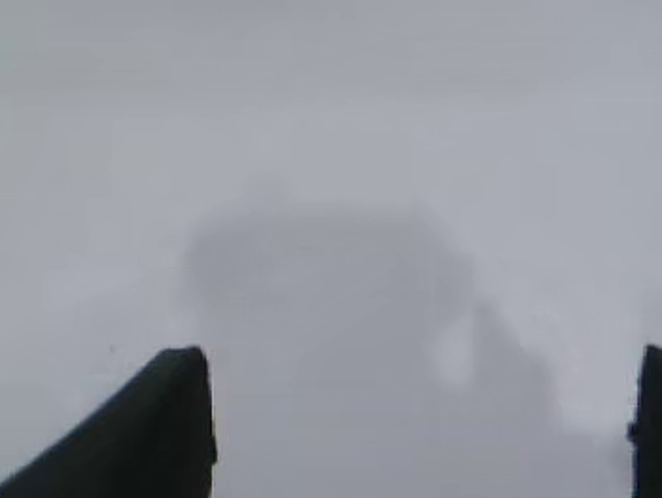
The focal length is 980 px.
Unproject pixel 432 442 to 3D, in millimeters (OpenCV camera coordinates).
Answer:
(34, 65, 331)

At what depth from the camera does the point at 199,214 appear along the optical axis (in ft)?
1.166

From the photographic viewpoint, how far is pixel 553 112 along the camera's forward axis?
0.336 meters

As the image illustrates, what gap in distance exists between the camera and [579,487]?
0.320m

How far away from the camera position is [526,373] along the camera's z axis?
12.92 inches

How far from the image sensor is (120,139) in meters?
0.364

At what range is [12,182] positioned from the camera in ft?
1.211

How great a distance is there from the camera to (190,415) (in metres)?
0.114

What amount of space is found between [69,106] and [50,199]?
0.114ft

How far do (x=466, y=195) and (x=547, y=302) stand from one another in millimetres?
46

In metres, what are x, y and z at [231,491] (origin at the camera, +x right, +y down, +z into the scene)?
(-0.033, 0.082, 0.342)

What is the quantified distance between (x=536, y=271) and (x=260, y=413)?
0.107 meters

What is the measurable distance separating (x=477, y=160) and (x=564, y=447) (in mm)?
102

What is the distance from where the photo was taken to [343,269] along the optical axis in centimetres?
34.4

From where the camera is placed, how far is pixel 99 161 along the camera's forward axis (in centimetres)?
36.4

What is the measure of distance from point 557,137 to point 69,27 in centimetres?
18.5

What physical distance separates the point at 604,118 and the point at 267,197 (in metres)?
0.122

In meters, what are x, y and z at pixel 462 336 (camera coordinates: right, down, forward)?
(0.045, 0.030, 0.334)
